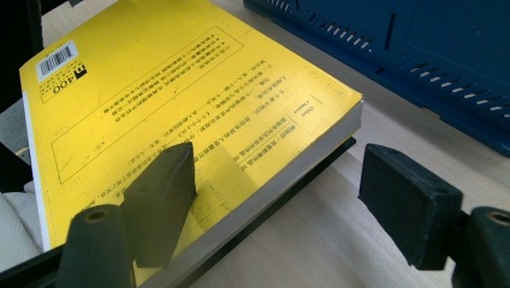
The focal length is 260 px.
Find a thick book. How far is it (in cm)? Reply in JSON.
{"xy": [164, 76], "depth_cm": 15.5}
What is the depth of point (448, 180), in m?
0.136
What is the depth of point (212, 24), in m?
0.167
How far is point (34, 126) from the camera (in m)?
0.164
